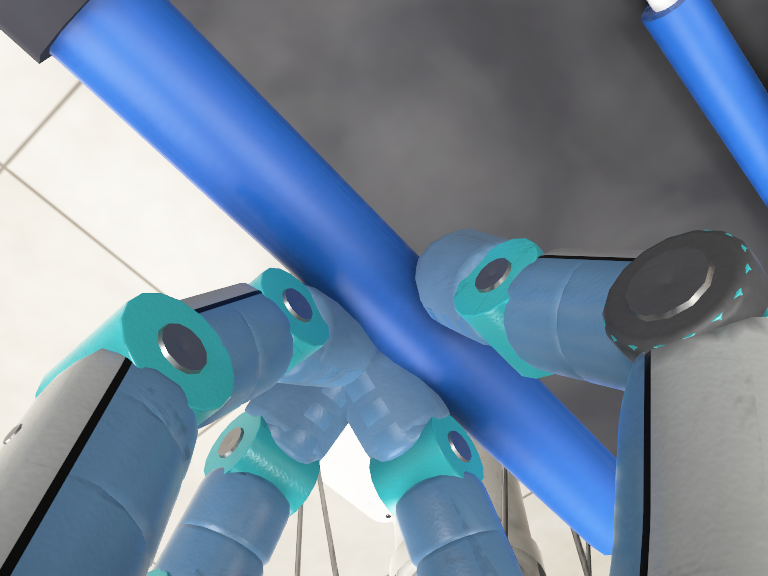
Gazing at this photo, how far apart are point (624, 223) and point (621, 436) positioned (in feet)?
0.596

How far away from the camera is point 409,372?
11.9 cm

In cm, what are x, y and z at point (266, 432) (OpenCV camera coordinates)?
(-1.9, 2.3, 11.5)

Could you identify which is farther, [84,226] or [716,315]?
[84,226]

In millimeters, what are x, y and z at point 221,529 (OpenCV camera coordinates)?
(-24, 35, 106)

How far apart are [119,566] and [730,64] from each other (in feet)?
0.633

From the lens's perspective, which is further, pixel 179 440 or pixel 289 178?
pixel 289 178

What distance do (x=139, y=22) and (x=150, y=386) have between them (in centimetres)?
4.9

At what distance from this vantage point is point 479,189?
22.6cm

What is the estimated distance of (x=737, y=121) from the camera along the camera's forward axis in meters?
0.200

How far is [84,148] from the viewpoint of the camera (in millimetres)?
1078

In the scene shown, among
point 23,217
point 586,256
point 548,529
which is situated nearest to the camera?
point 586,256

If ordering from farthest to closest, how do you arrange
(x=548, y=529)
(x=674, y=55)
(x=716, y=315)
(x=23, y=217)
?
(x=548, y=529) → (x=23, y=217) → (x=674, y=55) → (x=716, y=315)

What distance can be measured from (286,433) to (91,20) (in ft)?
0.213

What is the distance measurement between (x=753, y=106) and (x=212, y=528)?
0.176 metres

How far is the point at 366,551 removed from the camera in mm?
1558

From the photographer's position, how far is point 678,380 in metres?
0.060

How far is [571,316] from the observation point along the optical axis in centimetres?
7.9

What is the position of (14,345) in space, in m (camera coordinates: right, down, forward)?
(-0.641, 0.100, 1.265)

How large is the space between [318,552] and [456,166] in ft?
4.838

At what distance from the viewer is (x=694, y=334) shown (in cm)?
6.4

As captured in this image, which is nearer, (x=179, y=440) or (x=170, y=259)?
(x=179, y=440)

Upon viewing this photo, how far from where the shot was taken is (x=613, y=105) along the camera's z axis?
0.213m
